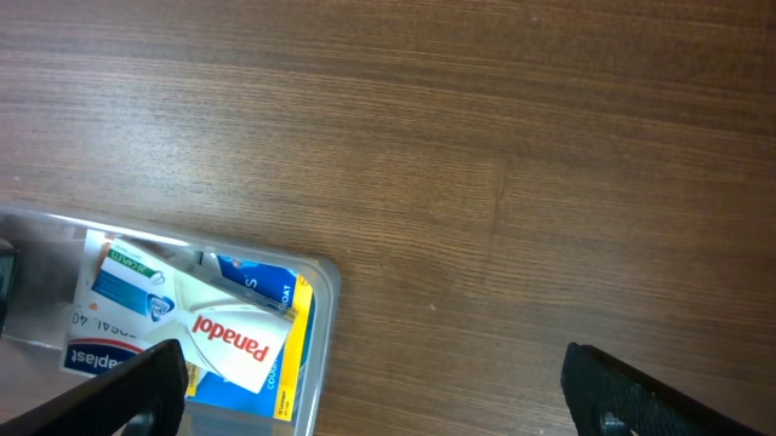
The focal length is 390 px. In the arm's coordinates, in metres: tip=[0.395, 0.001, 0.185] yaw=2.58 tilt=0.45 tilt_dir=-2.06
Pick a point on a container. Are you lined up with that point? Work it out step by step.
Container: at (44, 231)
Going straight down, the gripper lands at: (394, 268)
Offset right in the image ≈ -0.283 m
Offset up in the image ≈ 0.024 m
Image right, in the arm's axes = (cos(yaw), sin(yaw)) = (cos(2.58), sin(2.58)) = (-0.846, 0.533)
Image up, in the arm's axes = (-sin(yaw), cos(yaw)) = (-0.533, -0.846)
Move = offset right × image right + offset up × image up = -0.283 × (-0.846, 0.533) + 0.024 × (-0.533, -0.846) = (0.227, -0.171) m
New position = tip + move = (0.395, 0.001) + (0.227, -0.171) = (0.622, -0.170) m
Length of the move = √(0.227² + (-0.171)²) = 0.284 m
Lined up (within 0.02 m)? 0.284 ≥ 0.02, so no
